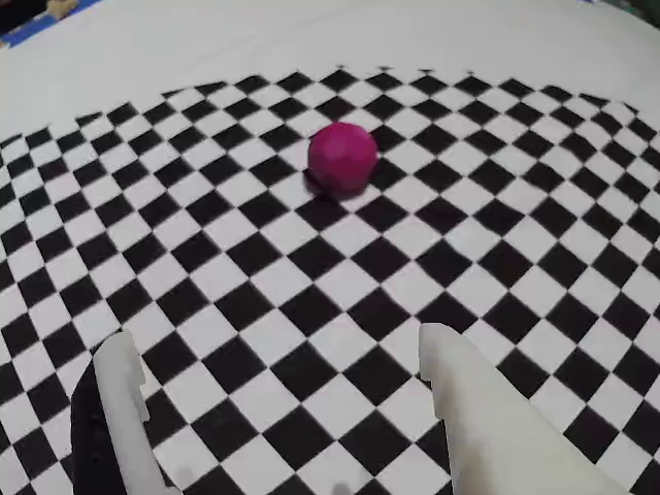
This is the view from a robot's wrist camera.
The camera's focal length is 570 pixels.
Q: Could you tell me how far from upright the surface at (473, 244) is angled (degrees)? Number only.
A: 90
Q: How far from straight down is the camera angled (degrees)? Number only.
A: 40
